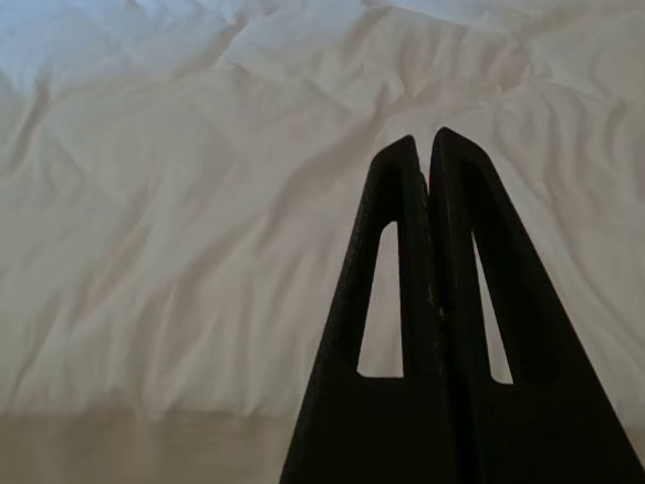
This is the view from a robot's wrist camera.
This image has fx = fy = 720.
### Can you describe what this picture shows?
A black two-fingered gripper reaches in from the bottom of the picture, with its fingers closed together. Beyond it is a wrinkled, pale fabric that fills most of the view. The lighting is dim, with a bluish tint toward the top left.

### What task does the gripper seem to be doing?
Possibly handling bedding, but it's unclear

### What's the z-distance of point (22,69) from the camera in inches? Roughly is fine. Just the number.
27

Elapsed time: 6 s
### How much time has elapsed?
6 seconds have elapsed.

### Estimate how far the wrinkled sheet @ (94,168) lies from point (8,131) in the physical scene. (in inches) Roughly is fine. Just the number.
4

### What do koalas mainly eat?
Eucalyptus leaves

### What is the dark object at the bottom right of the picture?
It is a gripper with two tapered fingers that have cut-out slots.

